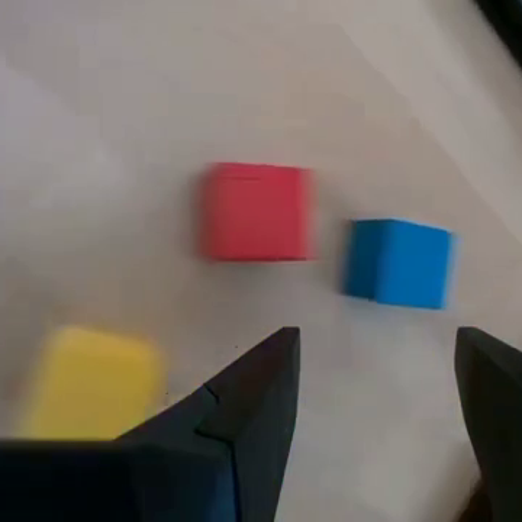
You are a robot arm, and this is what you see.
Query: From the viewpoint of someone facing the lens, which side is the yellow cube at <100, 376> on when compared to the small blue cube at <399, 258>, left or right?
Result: right
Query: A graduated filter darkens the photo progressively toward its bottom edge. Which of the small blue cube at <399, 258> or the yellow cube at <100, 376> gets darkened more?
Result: the yellow cube
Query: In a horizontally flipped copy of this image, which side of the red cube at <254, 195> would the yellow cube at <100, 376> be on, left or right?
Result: right
